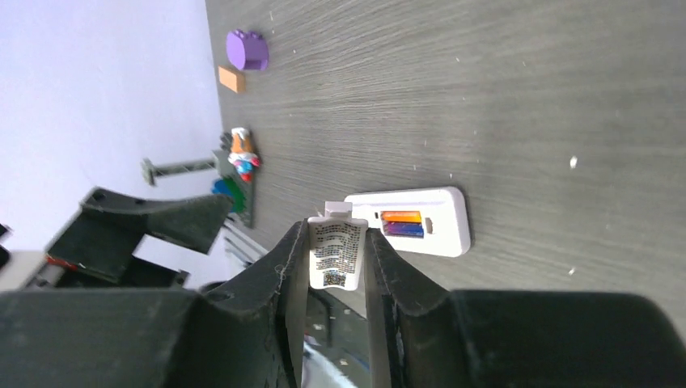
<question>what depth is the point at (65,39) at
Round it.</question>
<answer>54 centimetres</answer>
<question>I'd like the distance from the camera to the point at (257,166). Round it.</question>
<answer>54 centimetres</answer>
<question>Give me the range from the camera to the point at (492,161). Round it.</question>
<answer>22 centimetres</answer>
